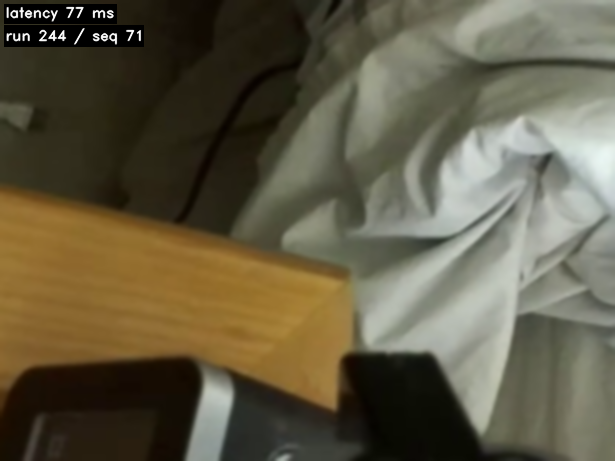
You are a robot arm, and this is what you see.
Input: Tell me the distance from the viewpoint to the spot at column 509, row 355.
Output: Depth: 56.8 cm.
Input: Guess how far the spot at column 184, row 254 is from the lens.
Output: About 26.4 cm from the camera.
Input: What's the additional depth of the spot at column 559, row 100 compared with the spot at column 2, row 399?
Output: About 21.9 cm.
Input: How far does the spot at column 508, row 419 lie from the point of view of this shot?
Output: Roughly 56.3 cm from the viewpoint.
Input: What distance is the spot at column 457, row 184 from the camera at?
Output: Its depth is about 48.2 cm.
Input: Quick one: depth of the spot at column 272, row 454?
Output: I'd estimate 18.5 cm.
